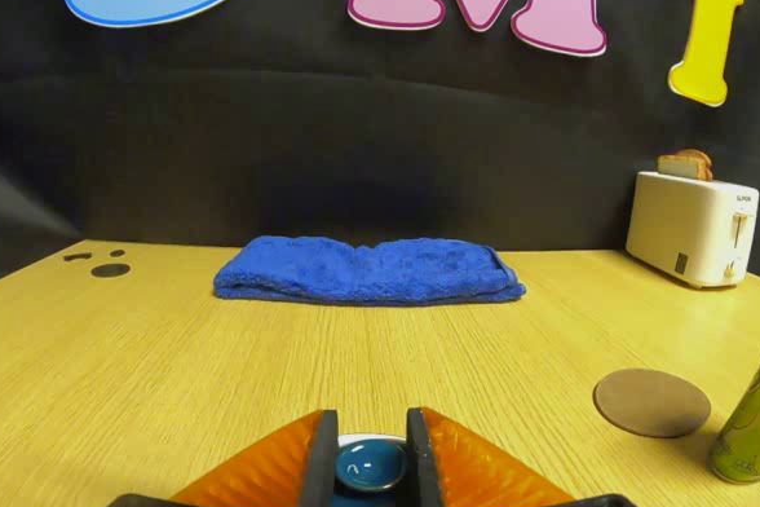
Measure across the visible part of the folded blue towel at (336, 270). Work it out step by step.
Physical size ≈ 32.7 cm
Edges: (220, 269), (515, 274)
Apparent size = √((515 - 220)² + (274 - 269)²) = 295 px
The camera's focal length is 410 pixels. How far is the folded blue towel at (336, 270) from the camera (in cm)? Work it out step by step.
Distance = focal length · physical size / apparent size = 410 · 32.7 / 295 = 45.4 cm
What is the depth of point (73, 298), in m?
0.35
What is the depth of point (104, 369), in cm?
23.5
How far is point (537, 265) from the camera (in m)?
0.53
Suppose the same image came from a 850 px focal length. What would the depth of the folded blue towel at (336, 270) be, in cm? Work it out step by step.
Distance = focal length · physical size / apparent size = 850 · 32.7 / 295 = 94.2 cm
